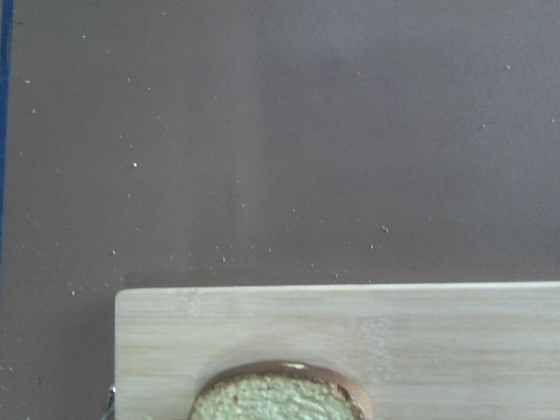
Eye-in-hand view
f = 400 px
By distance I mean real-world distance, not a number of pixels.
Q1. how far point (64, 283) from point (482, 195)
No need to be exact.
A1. 11 inches

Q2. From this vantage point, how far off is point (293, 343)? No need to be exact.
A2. 10 inches

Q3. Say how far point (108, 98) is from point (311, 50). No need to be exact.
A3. 6 inches

